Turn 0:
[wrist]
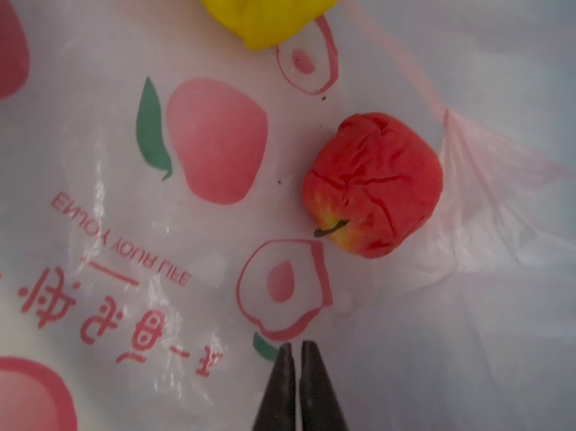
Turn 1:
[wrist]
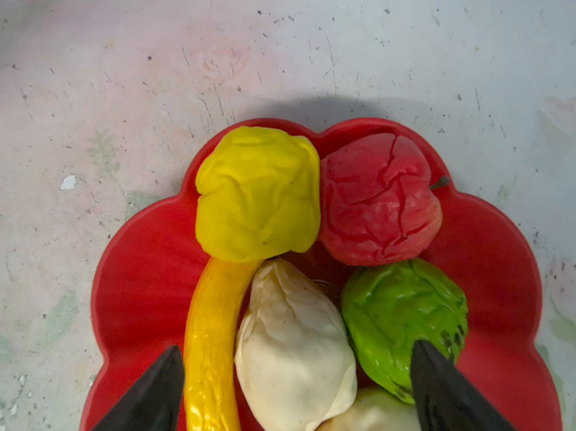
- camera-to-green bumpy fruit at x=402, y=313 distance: 0.15 meters
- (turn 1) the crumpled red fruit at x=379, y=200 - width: 0.05 meters
